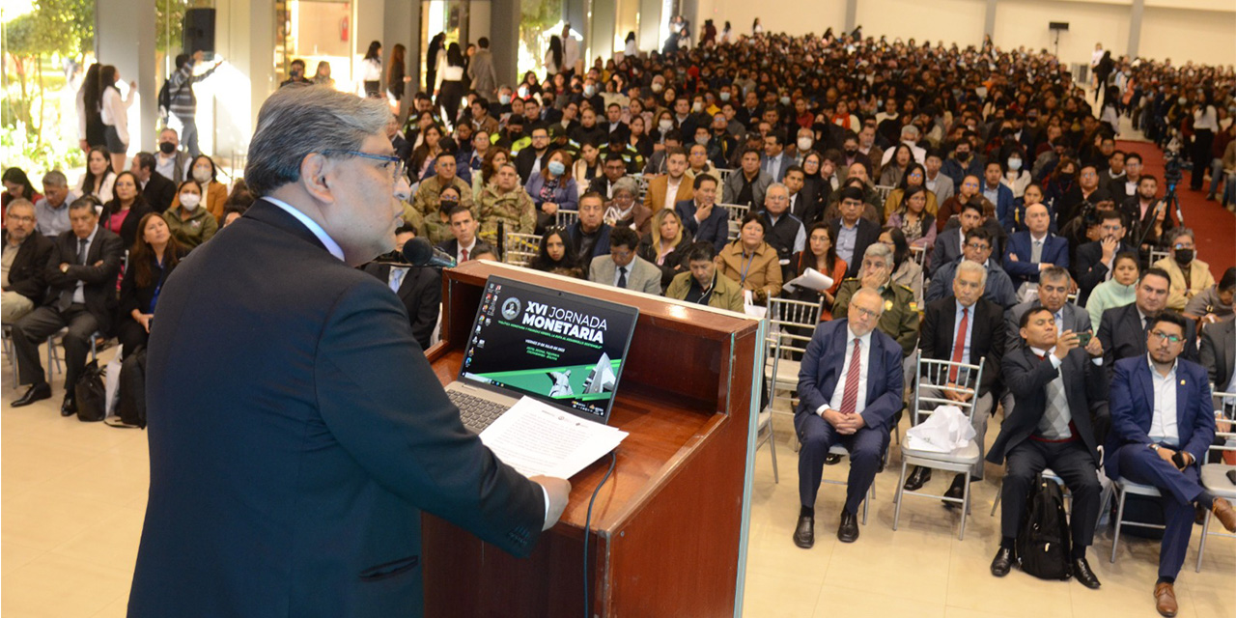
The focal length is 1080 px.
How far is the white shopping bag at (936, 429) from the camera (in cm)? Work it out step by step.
Opposite edges: (906, 433), (975, 433)
Real span parallel to the image plane ≈ 32.4 cm
Span in pixels = 975 − 906 = 69 px
Depth = focal length × real span / span in pixels = 1080 × 32.4 / 69 = 507.1 cm
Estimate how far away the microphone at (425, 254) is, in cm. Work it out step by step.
Opposite edges: (409, 238), (451, 267)
Real span parallel to the image plane ≈ 9.8 cm
Span in pixels = √((451 − 409)² + (267 − 238)²) = 51 px
Depth = focal length × real span / span in pixels = 1080 × 9.8 / 51 = 207.5 cm
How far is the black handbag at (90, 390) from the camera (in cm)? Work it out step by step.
Opposite edges: (93, 359), (96, 421)
Real span parallel to the image plane ≈ 34.1 cm
Span in pixels = √((96 − 93)² + (421 − 359)²) = 62 px
Depth = focal length × real span / span in pixels = 1080 × 34.1 / 62 = 594.0 cm
